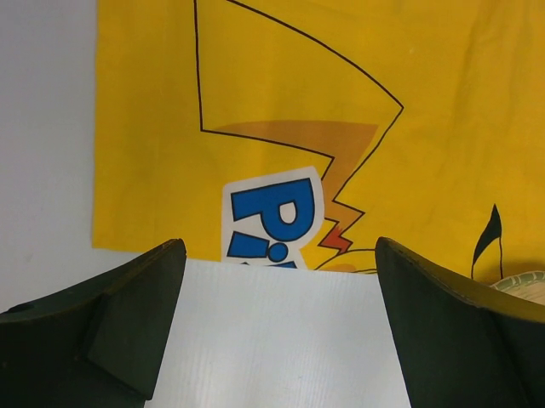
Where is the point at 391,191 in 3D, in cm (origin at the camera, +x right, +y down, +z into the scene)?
(9.5, -1.1, 27.6)

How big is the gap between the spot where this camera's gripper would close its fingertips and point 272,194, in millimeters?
117

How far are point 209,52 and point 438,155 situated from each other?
195 millimetres

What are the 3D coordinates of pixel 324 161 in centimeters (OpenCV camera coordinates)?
(3.8, -3.4, 26.1)

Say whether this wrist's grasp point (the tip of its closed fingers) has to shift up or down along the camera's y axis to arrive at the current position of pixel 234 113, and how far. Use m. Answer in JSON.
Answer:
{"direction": "up", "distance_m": 0.085}

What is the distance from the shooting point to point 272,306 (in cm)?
29.3

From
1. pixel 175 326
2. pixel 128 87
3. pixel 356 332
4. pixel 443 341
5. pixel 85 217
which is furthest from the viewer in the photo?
pixel 356 332

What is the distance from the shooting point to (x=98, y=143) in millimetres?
234

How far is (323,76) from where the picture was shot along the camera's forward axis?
0.242 metres

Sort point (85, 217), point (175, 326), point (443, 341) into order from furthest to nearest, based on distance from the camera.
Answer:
1. point (175, 326)
2. point (85, 217)
3. point (443, 341)

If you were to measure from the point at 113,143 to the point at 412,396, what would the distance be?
23.1 centimetres

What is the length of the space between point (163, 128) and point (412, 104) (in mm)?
189

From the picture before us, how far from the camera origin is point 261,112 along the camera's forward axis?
24.3 cm

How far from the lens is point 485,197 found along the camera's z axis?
290 mm

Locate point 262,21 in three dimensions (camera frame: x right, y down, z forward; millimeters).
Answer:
(-10, -125, 226)

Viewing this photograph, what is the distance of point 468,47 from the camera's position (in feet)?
0.823

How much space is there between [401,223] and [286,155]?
0.388 ft

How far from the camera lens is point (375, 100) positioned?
0.827 feet

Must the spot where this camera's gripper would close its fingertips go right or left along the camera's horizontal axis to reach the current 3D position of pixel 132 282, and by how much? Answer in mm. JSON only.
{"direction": "left", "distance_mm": 44}

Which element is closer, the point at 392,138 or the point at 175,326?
the point at 392,138

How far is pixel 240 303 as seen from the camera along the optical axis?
0.288 metres

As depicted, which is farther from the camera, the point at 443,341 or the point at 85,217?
the point at 85,217

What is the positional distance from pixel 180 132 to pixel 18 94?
106 millimetres

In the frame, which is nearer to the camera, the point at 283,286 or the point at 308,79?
the point at 308,79

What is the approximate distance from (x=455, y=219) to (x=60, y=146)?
32.1 cm

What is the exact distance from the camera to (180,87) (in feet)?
0.757

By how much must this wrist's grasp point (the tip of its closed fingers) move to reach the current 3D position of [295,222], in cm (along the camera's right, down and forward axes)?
(1.5, -0.5, 12.3)
